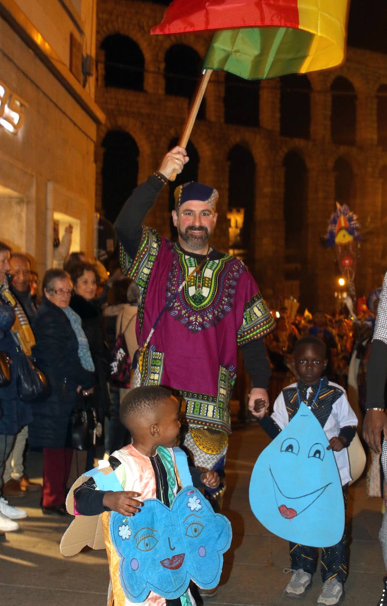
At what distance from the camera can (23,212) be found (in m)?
9.56

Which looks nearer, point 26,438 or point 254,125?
point 26,438

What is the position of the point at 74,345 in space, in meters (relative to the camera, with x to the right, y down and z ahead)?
(-1.01, 0.36, 5.70)

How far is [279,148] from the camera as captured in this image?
31.0 meters

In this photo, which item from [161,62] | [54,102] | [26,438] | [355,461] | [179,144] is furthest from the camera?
[161,62]

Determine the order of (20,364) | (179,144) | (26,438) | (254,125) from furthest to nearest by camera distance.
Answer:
(254,125)
(26,438)
(20,364)
(179,144)

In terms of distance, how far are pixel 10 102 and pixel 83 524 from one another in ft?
22.2

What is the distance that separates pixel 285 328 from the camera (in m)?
13.4

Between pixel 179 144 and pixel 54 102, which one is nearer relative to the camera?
pixel 179 144

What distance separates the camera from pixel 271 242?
98.6 ft

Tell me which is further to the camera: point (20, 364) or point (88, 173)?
point (88, 173)

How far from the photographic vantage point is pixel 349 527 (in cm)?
527

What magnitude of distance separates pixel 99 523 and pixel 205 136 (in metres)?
27.4

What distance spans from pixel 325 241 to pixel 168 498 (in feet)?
33.7

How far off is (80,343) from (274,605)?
2752 mm

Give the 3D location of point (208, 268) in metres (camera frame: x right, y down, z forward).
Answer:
(0.08, -0.19, 3.79)

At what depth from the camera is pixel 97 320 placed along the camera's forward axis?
249 inches

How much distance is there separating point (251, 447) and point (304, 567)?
4.38m

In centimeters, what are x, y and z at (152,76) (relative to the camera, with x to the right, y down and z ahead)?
(-165, -922, 2741)

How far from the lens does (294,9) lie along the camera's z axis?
370 centimetres

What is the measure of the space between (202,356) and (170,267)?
54 centimetres

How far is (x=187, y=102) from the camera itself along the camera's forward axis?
93.5 ft

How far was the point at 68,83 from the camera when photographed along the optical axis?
36.4ft
